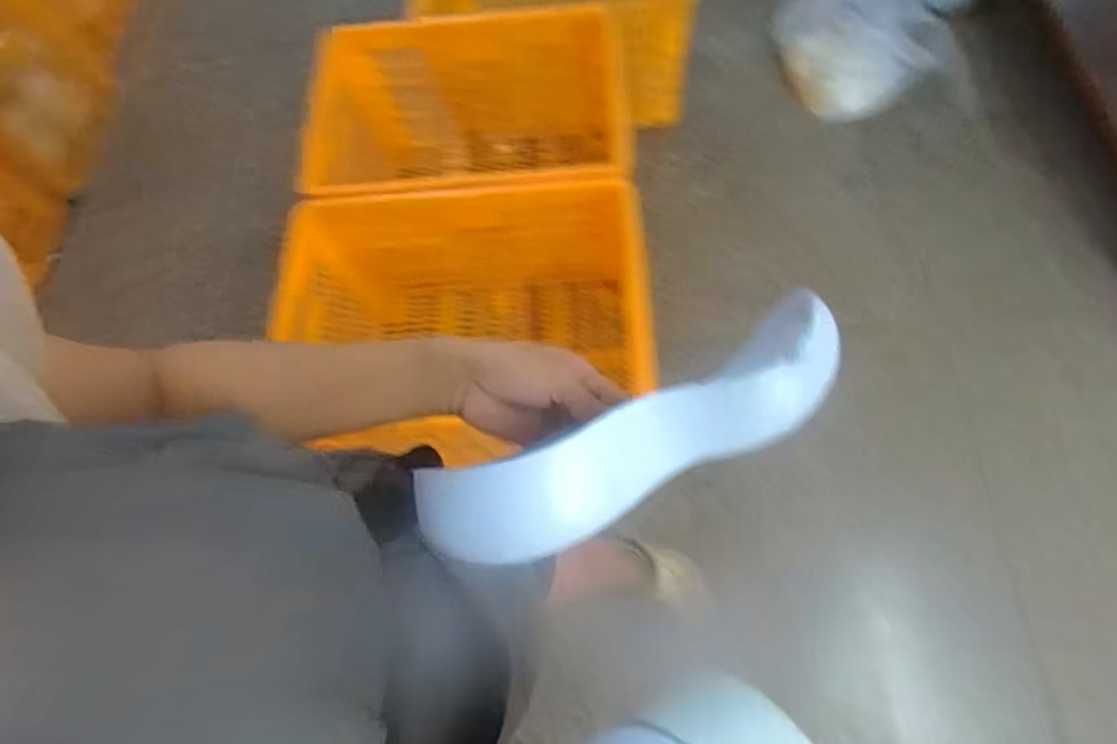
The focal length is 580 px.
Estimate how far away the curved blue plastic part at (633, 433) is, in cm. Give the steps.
Opposite edges: (426, 542), (841, 345)
Real size ≈ 25.5 cm
Apparent size = √((841 − 426)² + (542 − 345)²) = 459 px
Depth = focal length × real size ÷ apparent size = 580 × 25.5 ÷ 459 = 32.2 cm
